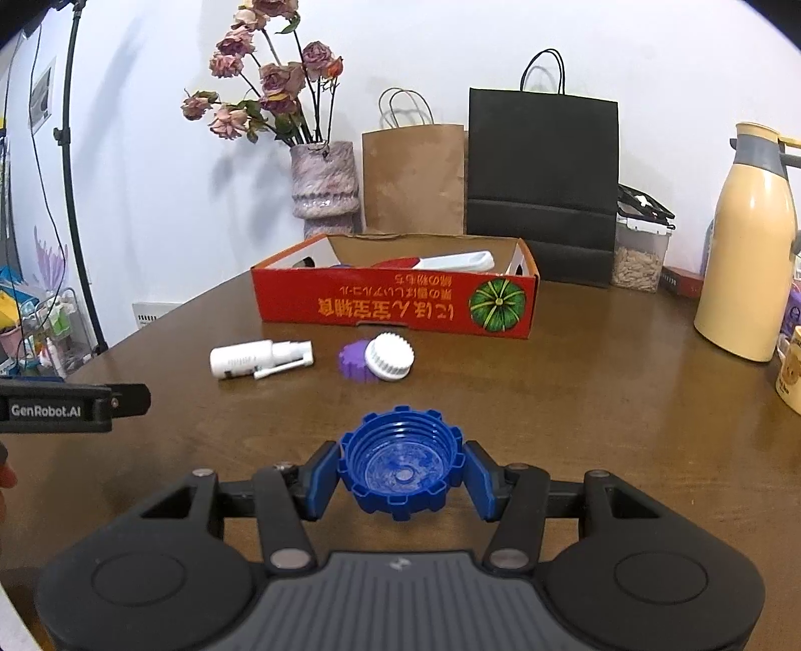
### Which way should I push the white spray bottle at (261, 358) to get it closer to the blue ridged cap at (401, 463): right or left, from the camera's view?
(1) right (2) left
1

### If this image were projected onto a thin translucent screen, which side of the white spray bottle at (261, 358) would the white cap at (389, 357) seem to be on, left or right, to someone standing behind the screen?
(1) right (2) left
2

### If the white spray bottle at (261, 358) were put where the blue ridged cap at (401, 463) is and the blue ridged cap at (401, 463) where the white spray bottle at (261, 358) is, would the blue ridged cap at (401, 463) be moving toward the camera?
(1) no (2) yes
1

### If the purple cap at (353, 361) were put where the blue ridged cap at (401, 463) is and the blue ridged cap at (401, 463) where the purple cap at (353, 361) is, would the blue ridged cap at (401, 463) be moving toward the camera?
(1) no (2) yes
1

